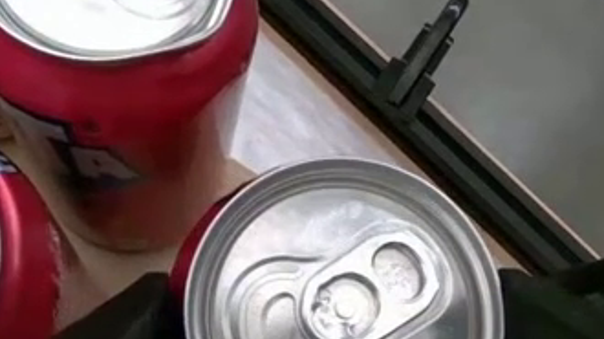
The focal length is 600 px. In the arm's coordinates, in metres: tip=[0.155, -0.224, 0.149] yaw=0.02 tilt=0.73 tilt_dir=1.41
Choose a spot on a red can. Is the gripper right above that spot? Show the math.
Red can: pixel (345, 312)
Spot straight below the gripper: (329, 310)
Error right in the picture ≈ -0.001 m
Error up in the picture ≈ -0.003 m
Picture right, in the arm's axes = (cos(yaw), sin(yaw)) = (cos(0.02), sin(0.02)) = (1.000, 0.020)
Picture up, in the arm's axes = (-sin(yaw), cos(yaw)) = (-0.020, 1.000)
Move = error right · picture right + error up · picture up = -0.001 · (1.000, 0.020) + (-0.003) · (-0.020, 1.000) = (-0.001, -0.003) m
New position = tip + move = (0.155, -0.224) + (-0.001, -0.003) = (0.154, -0.227) m
Distance to move = √((-0.001)² + (-0.003)²) = 0.003 m
Lined up (within 0.02 m)? 0.003 < 0.02, so yes
